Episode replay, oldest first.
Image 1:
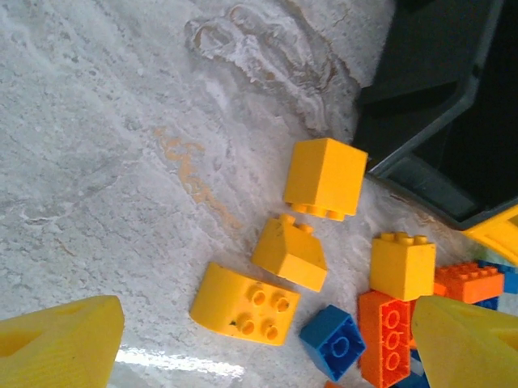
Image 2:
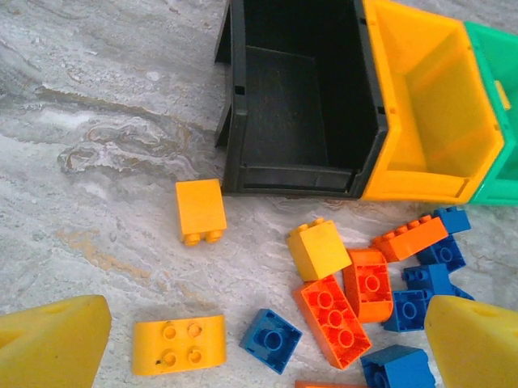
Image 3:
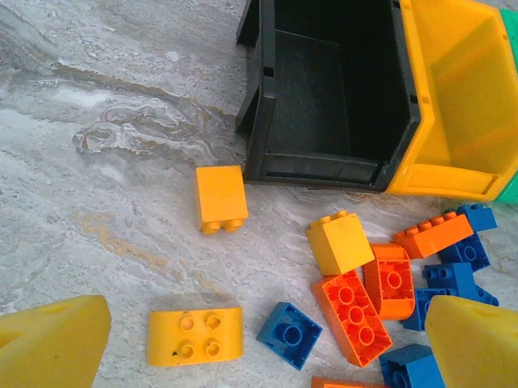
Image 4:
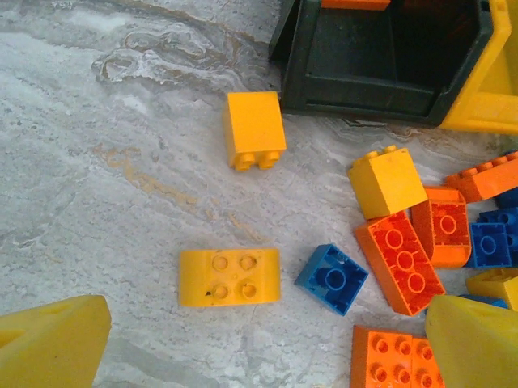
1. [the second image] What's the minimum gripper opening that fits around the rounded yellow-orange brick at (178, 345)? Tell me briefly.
Looks like 1.3 inches.
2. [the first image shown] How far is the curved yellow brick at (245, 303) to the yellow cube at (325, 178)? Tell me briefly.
Somewhere around 3.1 inches.
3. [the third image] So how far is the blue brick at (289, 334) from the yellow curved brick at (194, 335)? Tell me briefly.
Approximately 2.6 inches.
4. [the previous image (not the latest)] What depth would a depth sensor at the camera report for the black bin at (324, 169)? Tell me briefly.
It's about 9.4 inches away.
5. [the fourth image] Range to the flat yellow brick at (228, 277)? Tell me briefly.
Approximately 7.2 inches.
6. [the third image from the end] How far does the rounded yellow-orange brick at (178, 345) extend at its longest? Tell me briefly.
Roughly 2.4 inches at its longest.
